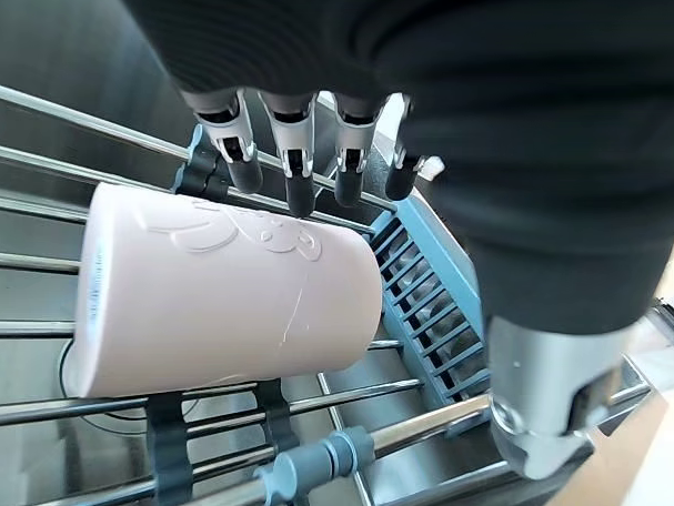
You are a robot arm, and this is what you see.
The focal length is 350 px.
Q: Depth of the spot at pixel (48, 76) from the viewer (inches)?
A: 11.2
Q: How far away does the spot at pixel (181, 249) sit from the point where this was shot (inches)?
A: 4.5
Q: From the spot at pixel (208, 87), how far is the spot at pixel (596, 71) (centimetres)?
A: 7.3
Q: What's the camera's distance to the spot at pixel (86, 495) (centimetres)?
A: 12.7
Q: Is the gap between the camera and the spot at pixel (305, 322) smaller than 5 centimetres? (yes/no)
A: No.
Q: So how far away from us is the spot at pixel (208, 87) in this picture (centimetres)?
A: 8.1
